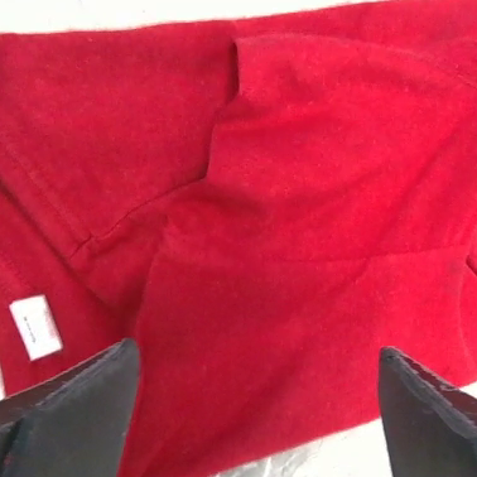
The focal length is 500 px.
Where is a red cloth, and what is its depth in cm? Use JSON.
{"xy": [279, 197], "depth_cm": 25.1}
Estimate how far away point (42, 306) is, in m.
0.221
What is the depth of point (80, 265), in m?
0.227
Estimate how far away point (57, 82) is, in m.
0.220
